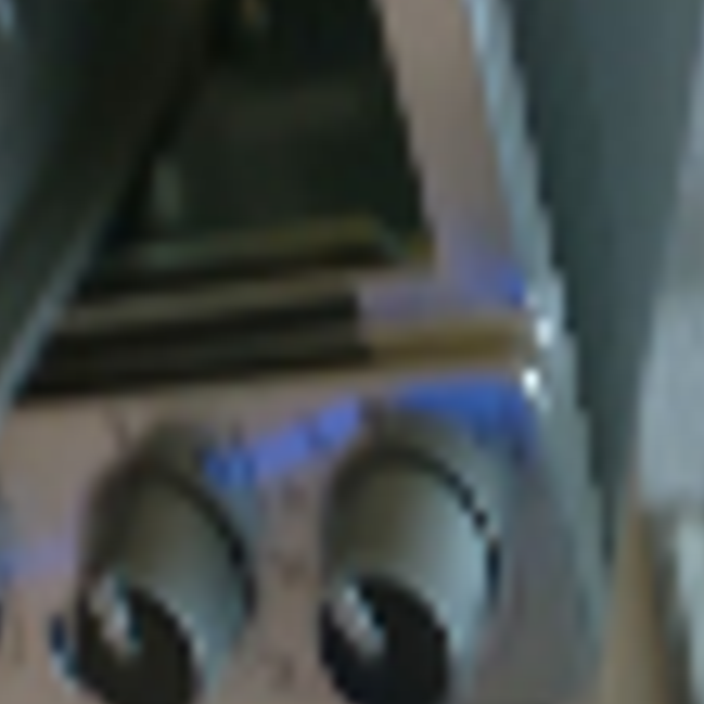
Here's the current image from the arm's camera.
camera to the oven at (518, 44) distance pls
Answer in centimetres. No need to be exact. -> 31 centimetres.
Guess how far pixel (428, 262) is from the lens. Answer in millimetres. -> 321 millimetres.
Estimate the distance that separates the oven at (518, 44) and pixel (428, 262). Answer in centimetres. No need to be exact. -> 4 centimetres.
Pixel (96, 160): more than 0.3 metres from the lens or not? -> Yes.
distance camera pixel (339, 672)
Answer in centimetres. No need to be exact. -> 33 centimetres.
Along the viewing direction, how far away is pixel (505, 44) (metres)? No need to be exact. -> 0.31 metres.
